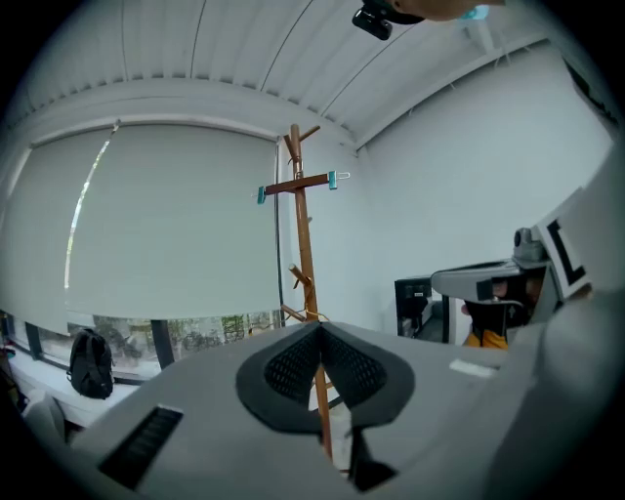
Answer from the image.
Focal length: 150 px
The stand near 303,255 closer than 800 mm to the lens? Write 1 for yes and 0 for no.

1

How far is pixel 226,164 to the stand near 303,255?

1200 mm.

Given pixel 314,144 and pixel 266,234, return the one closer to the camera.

Pixel 266,234.

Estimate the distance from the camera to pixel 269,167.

1246 mm.

